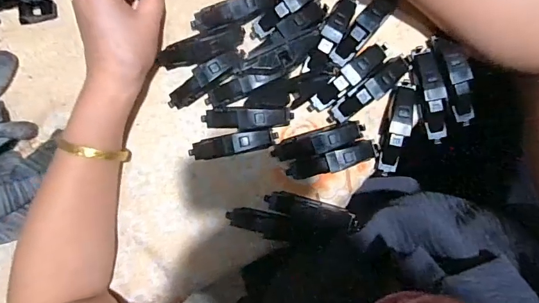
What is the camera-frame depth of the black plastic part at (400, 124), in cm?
32.4
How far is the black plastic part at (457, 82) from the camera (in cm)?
31.5
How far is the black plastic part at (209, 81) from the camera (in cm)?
33.8
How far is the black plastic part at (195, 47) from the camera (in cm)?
33.9
